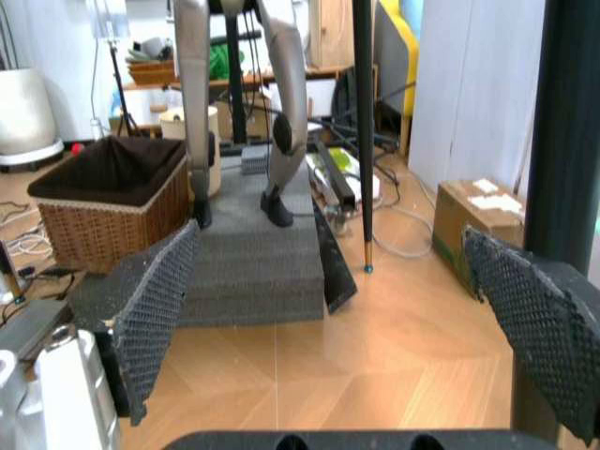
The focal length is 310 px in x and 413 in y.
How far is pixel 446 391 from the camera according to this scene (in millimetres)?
745

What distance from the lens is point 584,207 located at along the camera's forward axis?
0.250 m

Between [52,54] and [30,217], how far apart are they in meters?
1.248

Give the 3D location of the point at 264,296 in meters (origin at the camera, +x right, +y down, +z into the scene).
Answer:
(-0.096, 0.168, 0.928)

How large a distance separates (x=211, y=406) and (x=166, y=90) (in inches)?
70.95

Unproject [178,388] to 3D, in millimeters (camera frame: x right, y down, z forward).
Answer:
(-310, 326, 789)

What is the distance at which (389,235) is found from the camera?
4.255 feet

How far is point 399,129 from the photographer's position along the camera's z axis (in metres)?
2.208

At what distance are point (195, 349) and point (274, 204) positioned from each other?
49.9 centimetres

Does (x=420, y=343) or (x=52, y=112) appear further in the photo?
(x=52, y=112)

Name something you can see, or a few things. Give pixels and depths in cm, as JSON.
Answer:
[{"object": "wicker basket", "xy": [109, 202], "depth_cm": 86.2}, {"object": "grey mat", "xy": [252, 262], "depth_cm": 98.8}]

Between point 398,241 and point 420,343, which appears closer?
point 420,343

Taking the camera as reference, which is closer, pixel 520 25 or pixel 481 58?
pixel 520 25

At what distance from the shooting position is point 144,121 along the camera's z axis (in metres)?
2.143

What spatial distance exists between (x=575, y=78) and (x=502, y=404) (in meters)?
0.693

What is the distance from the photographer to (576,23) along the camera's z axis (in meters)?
0.217

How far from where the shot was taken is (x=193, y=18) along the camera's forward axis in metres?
0.842

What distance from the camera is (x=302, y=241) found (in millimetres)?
1066
